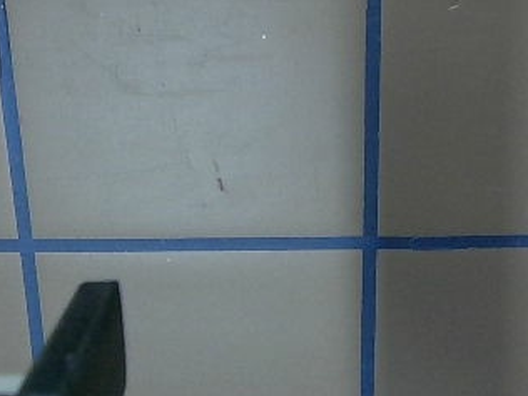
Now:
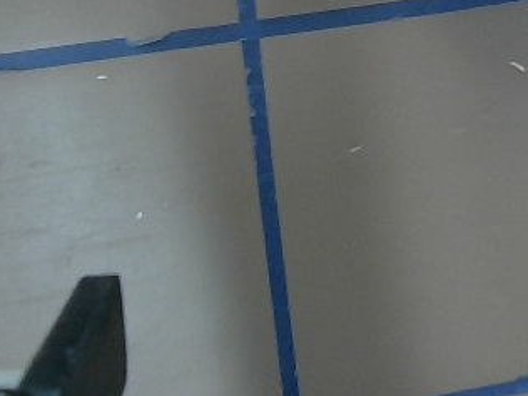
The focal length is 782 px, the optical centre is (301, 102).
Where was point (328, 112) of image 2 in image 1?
out of view
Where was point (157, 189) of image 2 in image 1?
[280, 17]
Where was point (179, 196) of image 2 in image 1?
[297, 25]
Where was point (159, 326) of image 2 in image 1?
[266, 134]
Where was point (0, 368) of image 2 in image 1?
[135, 147]
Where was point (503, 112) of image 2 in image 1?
out of view
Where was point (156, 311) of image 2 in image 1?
[265, 121]
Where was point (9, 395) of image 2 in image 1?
on the gripper
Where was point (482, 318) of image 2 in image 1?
out of view
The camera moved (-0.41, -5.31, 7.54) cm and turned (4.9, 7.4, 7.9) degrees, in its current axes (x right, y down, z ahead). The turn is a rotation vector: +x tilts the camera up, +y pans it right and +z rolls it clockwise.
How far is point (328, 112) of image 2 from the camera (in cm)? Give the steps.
In image 1: out of view, so can't triangulate
Estimated depth ≈ 43.4 cm
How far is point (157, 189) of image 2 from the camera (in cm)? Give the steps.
In image 1: (280, 17)
Lens distortion: small
Without the rotation = (280, 17) rotated by (-4.9, -7.4, -7.9) degrees = (172, 94)
Parallax in y = 94 - 189 = -95 px
Pixels from centre = 94 - 102 = -8 px
Depth = (focal length · move down - pixels from centre · move ahead) / parallax = (782 · (-5.31) - (-8) · 7.54) / (-95) = (-4152.42 - (-60.32)) / (-95) = -4092.1 / (-95) = 43.1 cm
